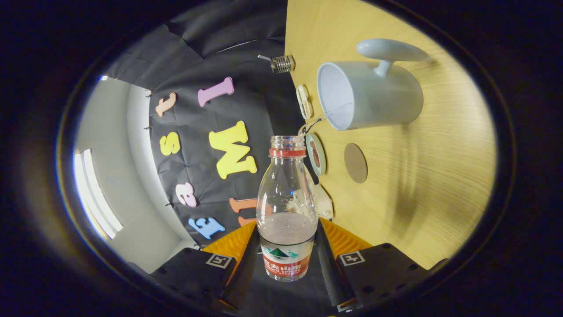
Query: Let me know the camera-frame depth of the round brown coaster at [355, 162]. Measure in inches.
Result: The round brown coaster at [355, 162] sits about 13.0 inches away.
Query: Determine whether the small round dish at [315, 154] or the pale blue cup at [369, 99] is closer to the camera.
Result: The pale blue cup is closer.
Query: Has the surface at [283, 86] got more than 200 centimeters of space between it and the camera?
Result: No.
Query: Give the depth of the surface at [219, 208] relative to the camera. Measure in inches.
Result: The depth is 39.2 inches.
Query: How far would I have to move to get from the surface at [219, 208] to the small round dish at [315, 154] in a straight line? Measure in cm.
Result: ~87.5 centimeters
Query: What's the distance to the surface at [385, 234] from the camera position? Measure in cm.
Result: The depth is 22.4 centimeters.
